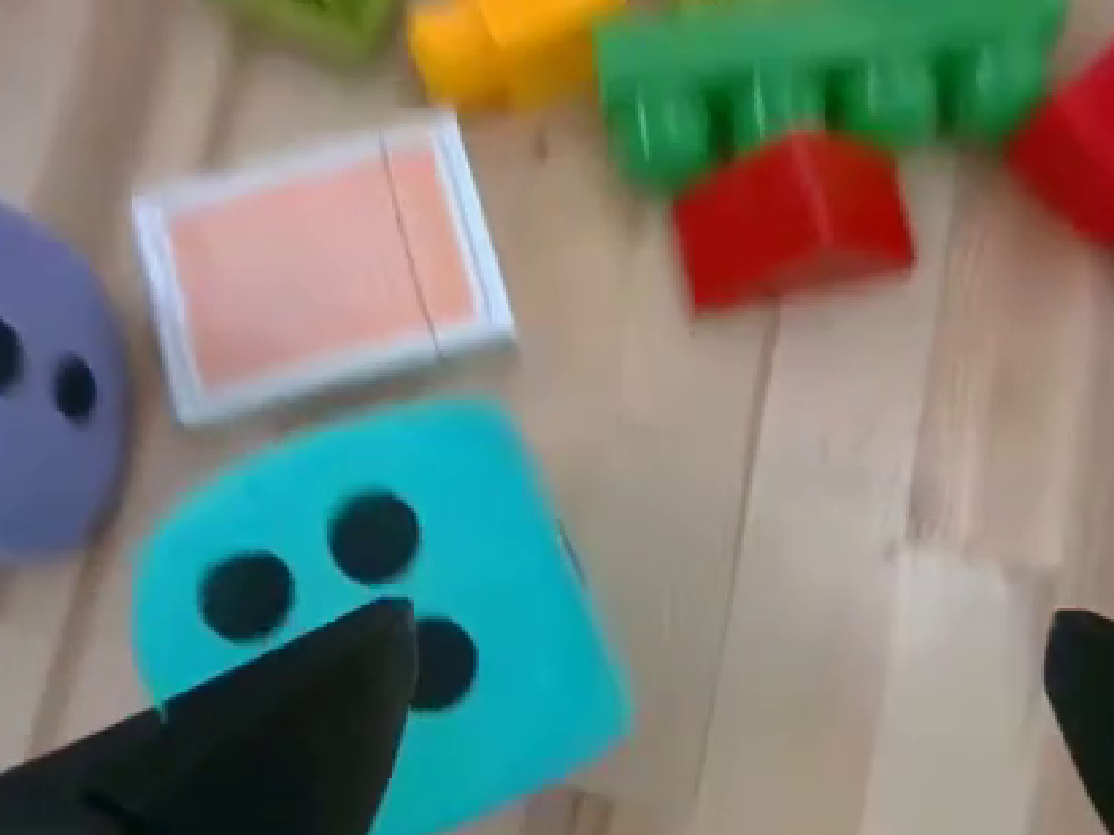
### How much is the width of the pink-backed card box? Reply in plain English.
3.5 inches wide.

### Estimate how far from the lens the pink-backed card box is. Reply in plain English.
Roughly 9.2 inches from the viewpoint.

